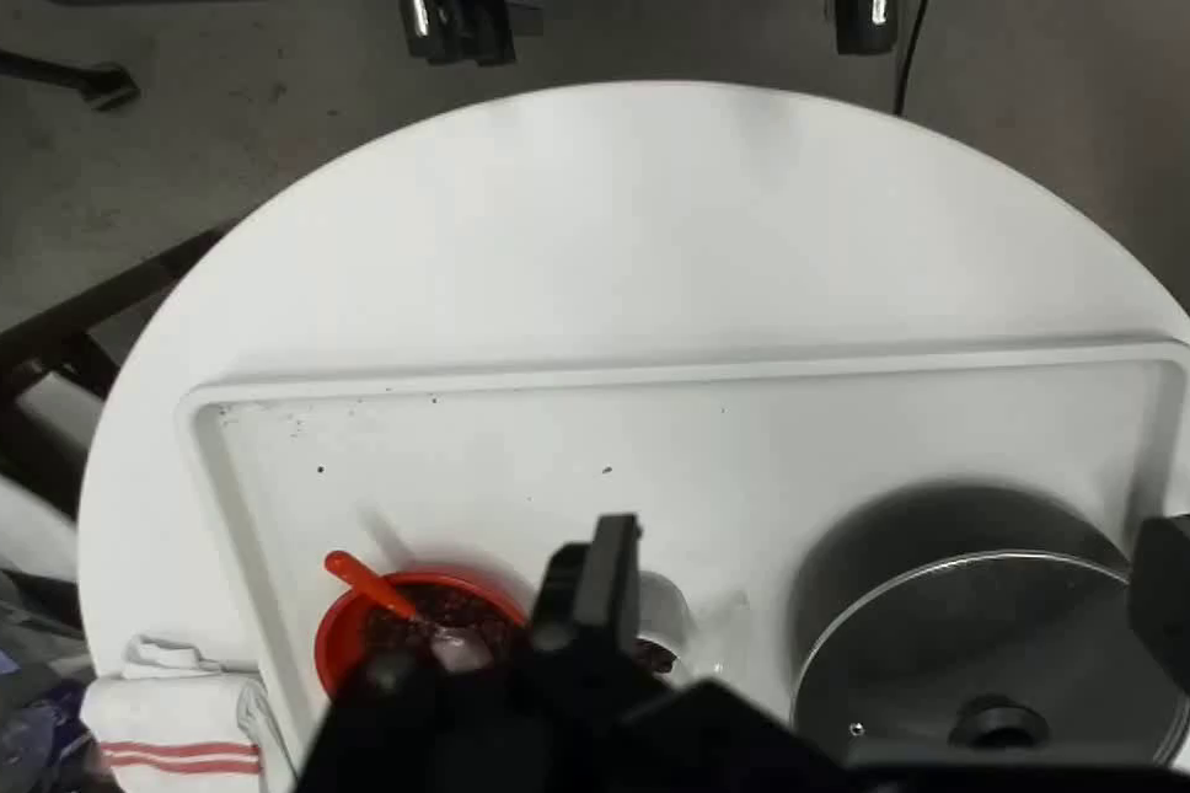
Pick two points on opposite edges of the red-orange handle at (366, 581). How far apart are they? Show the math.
True size ~ 7.5 cm
Endpoints: (328, 555), (418, 618)
Size in pixels = sqrt((418 - 328)**2 + (618 - 555)**2) = 110 px
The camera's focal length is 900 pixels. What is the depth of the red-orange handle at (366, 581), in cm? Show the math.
Distance from the camera = focal length * true size / size in pixels = 900 * 7.5 / 110 = 61.4 cm
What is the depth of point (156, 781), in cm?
70.2
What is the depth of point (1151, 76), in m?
1.207
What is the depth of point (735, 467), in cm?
61.3
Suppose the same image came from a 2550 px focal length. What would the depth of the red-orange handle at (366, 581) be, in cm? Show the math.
Distance from the camera = focal length * true size / size in pixels = 2550 * 7.5 / 110 = 173.9 cm
